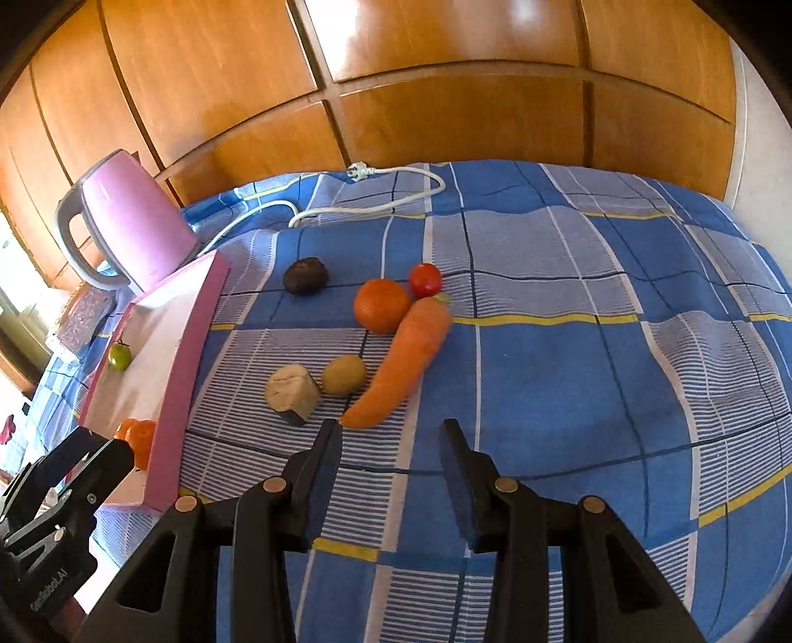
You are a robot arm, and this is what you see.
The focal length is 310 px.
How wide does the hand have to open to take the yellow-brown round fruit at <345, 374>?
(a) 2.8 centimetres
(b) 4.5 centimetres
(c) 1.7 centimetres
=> a
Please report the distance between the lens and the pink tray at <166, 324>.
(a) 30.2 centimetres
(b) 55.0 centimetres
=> a
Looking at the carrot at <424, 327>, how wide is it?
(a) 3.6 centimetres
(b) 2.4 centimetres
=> b
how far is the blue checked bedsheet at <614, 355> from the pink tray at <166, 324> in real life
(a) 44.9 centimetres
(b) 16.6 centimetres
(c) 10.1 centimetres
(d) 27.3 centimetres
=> a
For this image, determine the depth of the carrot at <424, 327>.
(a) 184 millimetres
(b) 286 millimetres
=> a
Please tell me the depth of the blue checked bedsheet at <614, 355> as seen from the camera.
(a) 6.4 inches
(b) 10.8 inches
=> a
